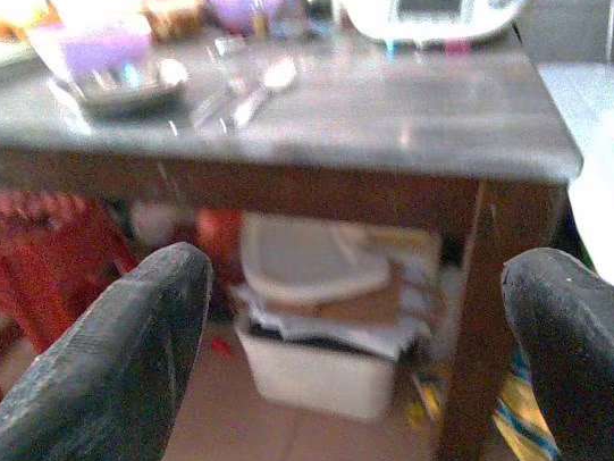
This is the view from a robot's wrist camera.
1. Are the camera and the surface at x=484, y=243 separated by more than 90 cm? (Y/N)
N
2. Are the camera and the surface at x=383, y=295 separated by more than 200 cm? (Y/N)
N
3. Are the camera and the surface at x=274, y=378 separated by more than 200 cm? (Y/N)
N
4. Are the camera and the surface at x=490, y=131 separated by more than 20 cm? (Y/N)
Y
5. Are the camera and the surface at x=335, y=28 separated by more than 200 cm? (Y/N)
N
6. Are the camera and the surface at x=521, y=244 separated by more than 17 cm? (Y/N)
Y
